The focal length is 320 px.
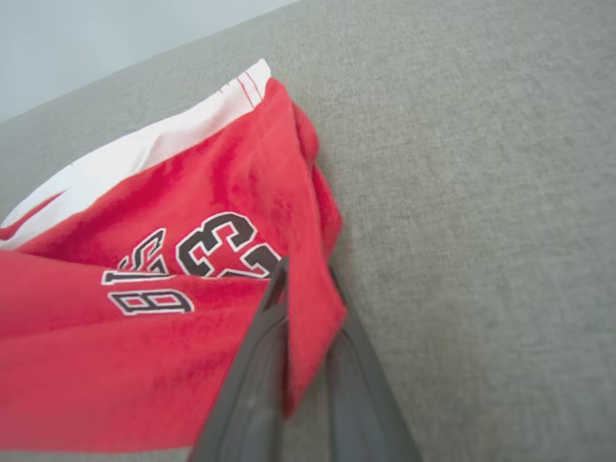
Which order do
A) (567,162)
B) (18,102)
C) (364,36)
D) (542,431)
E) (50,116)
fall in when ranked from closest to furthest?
(542,431) → (567,162) → (364,36) → (50,116) → (18,102)

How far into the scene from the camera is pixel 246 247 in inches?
4.27

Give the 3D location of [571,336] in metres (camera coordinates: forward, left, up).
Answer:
(0.079, -0.069, -0.028)

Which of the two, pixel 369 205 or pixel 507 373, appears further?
pixel 369 205

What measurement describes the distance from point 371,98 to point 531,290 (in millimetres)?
103

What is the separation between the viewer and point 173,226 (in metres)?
0.12

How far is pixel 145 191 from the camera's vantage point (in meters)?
0.14

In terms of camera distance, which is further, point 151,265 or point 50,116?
point 50,116

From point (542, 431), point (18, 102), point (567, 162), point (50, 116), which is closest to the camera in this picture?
point (542, 431)

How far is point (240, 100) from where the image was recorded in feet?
0.47

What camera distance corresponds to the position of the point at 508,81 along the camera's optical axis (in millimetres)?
127

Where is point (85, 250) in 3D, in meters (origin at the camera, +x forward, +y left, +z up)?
(0.132, 0.093, -0.008)

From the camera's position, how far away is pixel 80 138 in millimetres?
218

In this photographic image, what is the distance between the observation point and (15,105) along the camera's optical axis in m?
0.54

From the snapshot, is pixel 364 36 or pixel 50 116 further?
pixel 50 116

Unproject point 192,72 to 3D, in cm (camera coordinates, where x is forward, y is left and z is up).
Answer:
(22.4, 8.2, 11.3)

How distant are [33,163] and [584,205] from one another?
30.8 cm

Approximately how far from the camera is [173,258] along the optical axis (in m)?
0.11

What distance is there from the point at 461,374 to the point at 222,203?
9.8 centimetres

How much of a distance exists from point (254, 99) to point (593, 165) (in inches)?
5.23

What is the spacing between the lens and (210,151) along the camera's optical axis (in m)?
0.14

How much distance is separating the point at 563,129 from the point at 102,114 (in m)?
0.28

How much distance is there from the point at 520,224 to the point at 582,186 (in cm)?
2.4
